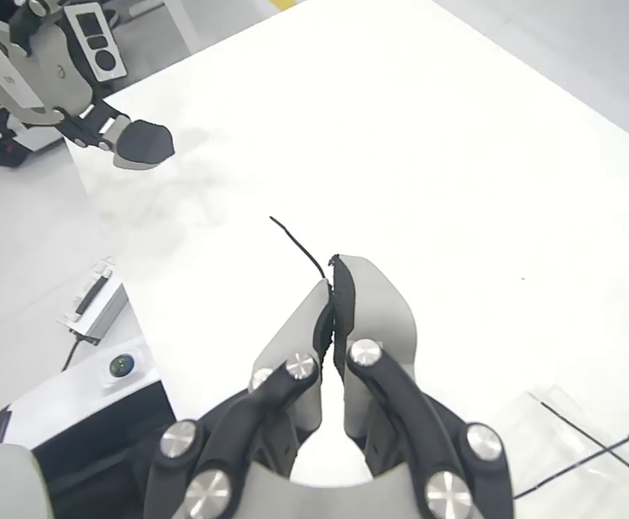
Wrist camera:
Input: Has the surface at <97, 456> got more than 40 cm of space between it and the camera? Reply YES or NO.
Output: YES
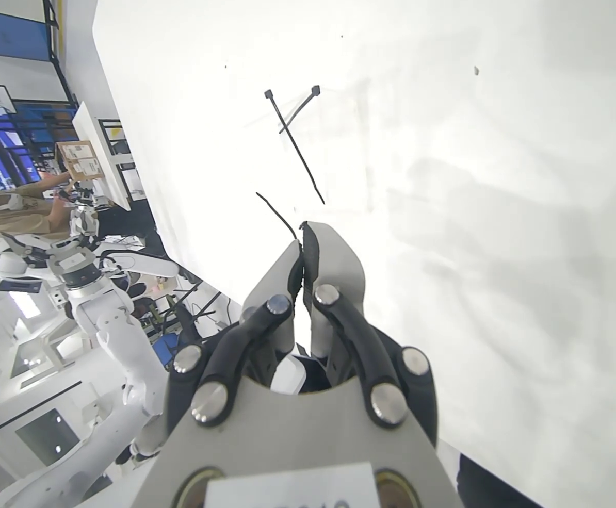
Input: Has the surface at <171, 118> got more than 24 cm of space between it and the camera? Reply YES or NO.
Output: YES
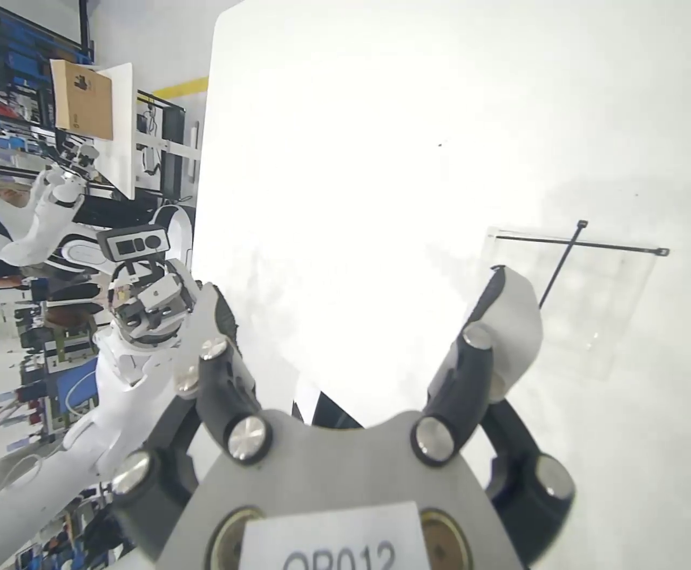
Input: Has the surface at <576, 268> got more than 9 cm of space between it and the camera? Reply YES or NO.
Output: YES
